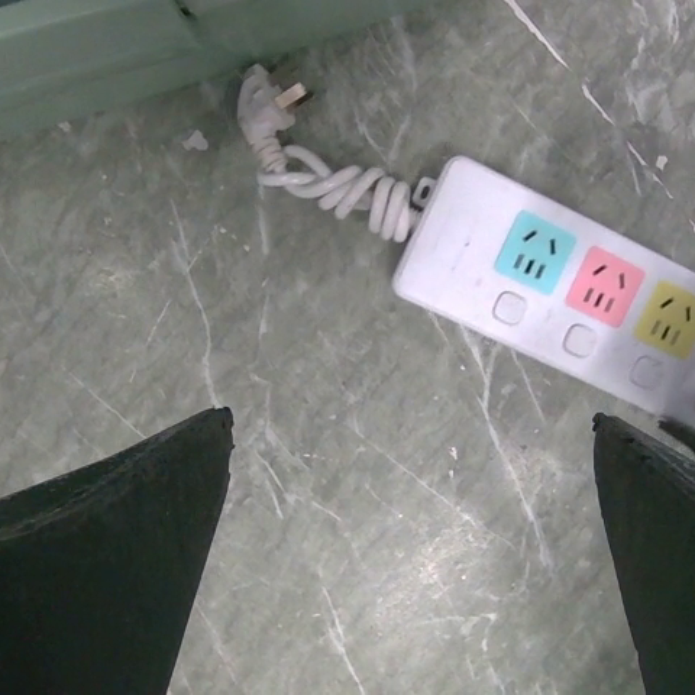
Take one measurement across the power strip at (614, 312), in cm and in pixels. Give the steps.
Real span: about 7.7 cm
Endpoints: (583, 380), (644, 248)
Span in pixels = sqrt((644 - 583)^2 + (380 - 248)^2) = 145 px
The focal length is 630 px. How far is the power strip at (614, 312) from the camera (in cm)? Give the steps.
Depth = focal length * real span / span in pixels = 630 * 7.7 / 145 = 33.5 cm
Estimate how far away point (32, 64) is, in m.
0.213
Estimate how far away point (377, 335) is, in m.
0.354
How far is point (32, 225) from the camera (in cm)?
33.2
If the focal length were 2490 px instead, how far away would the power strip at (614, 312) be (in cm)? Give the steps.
Depth = focal length * real span / span in pixels = 2490 * 7.7 / 145 = 132.2 cm
